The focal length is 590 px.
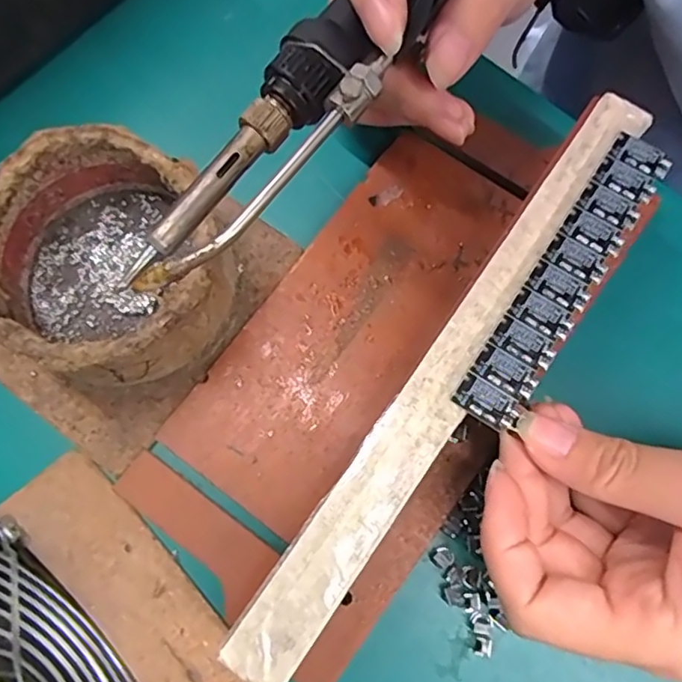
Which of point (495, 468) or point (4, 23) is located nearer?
point (495, 468)

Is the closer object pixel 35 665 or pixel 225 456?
pixel 35 665

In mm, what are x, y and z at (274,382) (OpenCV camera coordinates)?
(-24, 15, 217)

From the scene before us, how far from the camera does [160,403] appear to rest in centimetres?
22.0

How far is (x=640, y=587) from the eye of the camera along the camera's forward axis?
0.149 metres

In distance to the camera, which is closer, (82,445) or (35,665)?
(35,665)

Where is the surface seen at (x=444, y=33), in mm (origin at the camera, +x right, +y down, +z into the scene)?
(31, -92, 181)

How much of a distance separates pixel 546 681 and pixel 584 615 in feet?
0.212

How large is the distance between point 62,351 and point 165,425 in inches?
1.82

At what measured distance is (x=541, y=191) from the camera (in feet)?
0.650

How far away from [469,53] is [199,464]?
0.162m

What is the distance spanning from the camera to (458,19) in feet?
0.595

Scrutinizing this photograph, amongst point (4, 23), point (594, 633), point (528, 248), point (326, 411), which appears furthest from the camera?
point (4, 23)

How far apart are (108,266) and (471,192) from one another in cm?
14.3

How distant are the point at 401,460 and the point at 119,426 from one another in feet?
0.357

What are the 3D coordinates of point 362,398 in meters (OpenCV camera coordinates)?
(0.008, 0.021, 0.213)

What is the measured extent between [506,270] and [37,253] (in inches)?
6.98

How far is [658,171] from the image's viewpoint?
7.74 inches

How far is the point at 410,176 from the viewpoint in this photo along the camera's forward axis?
237mm

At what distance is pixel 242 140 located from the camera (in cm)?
16.6

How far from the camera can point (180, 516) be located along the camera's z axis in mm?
206

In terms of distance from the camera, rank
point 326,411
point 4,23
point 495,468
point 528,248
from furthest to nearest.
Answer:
point 4,23
point 326,411
point 528,248
point 495,468

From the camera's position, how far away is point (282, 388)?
0.216 m
